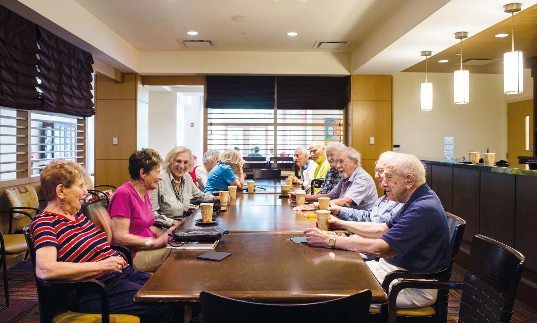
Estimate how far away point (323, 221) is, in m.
2.06
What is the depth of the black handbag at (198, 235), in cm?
183.6
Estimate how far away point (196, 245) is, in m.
1.79
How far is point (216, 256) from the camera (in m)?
1.62
